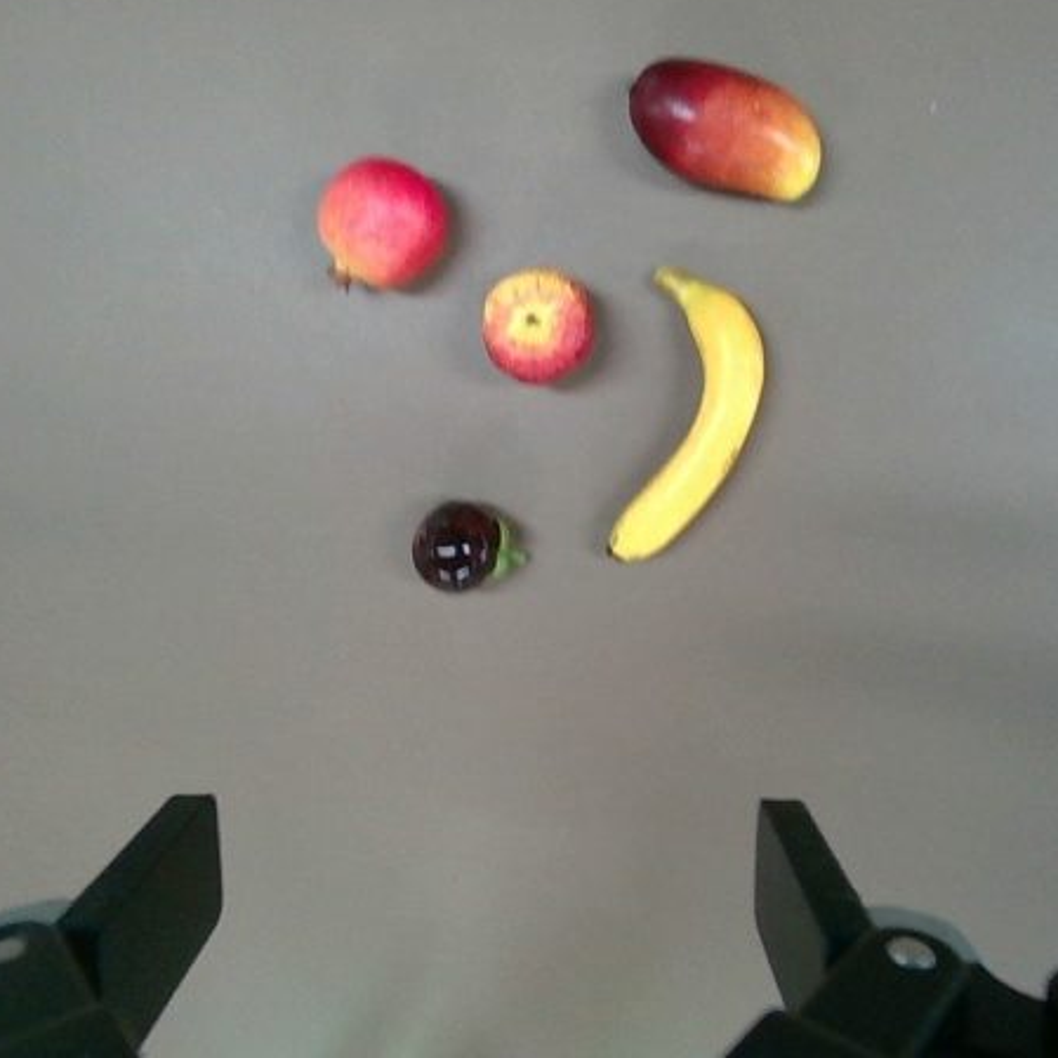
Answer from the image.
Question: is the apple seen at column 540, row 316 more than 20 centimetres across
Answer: No.

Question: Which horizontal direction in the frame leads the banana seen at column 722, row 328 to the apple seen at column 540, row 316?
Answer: Left.

